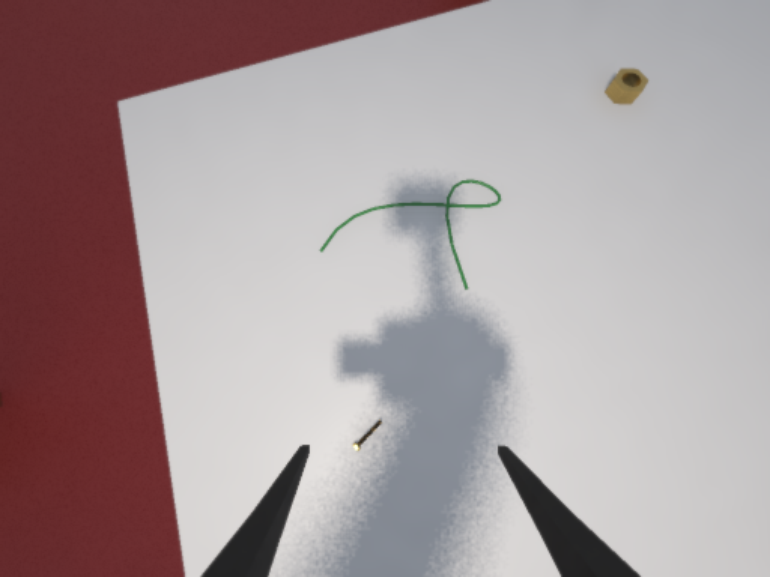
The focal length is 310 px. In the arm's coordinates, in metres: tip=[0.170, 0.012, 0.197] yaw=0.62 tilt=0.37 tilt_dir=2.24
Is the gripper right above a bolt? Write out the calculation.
Bolt: pixel (366, 436)
Going straight down, the gripper lands at: (397, 417)
Gap right in the picture ≈ -0.026 m
Gap up in the picture ≈ -0.014 m
Picture right, in the arm's axes = (cos(yaw), sin(yaw)) = (cos(0.62), sin(0.62)) = (0.814, 0.581)
Picture up, in the arm's axes = (-sin(yaw), cos(yaw)) = (-0.581, 0.814)
Move = gap right × picture right + gap up × picture up = -0.026 × (0.814, 0.581) + (-0.014) × (-0.581, 0.814) = (-0.013, -0.027) m
Goal = tip + move = (0.170, 0.012) + (-0.013, -0.027) = (0.157, -0.015) m
Distance to move = √((-0.013)² + (-0.027)²) = 0.030 m
Lined up (within 0.02 m)? 0.030 ≥ 0.02, so no
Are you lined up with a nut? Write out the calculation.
Nut: pixel (624, 92)
Going straight down, the gripper lands at: (397, 417)
Gap right in the picture ≈ 0.249 m
Gap up in the picture ≈ 0.331 m
Picture right, in the arm's axes = (cos(yaw), sin(yaw)) = (cos(0.62), sin(0.62)) = (0.814, 0.581)
Picture up, in the arm's axes = (-sin(yaw), cos(yaw)) = (-0.581, 0.814)
Move = gap right × picture right + gap up × picture up = 0.249 × (0.814, 0.581) + 0.331 × (-0.581, 0.814) = (0.010, 0.414) m
Goal = tip + move = (0.170, 0.012) + (0.010, 0.414) = (0.180, 0.426) m
Distance to move = √(0.010² + 0.414²) = 0.414 m
Lined up (within 0.02 m)? 0.414 ≥ 0.02, so no
